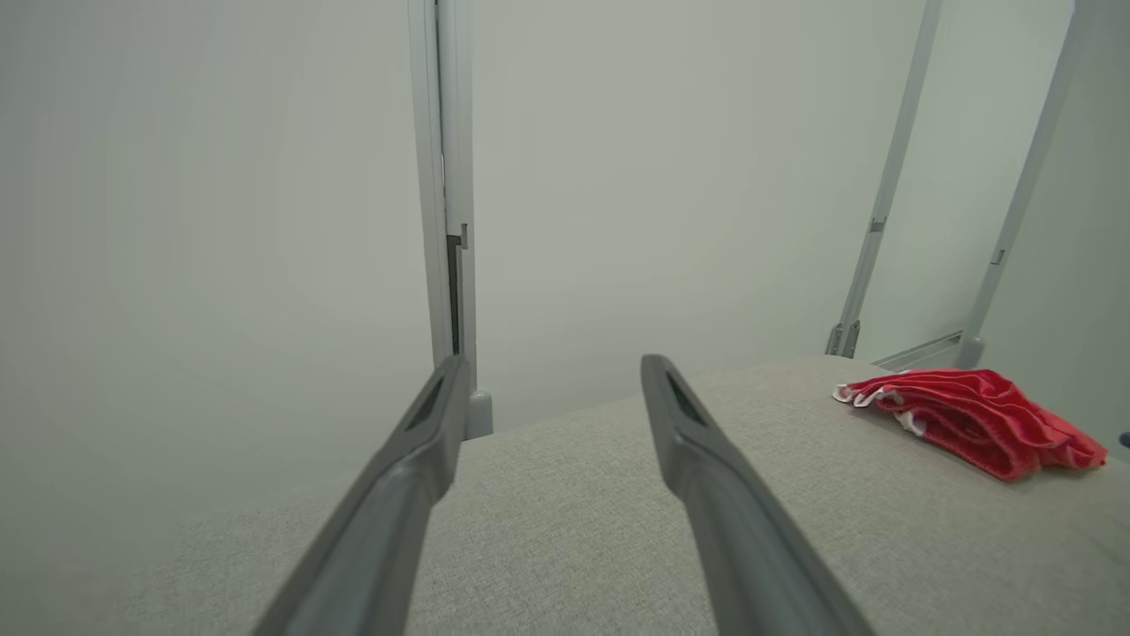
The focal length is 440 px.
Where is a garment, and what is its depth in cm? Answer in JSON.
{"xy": [967, 420], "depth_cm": 35.2}
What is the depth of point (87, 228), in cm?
41.1
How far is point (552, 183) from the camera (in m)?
0.633
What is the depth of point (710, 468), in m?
0.074
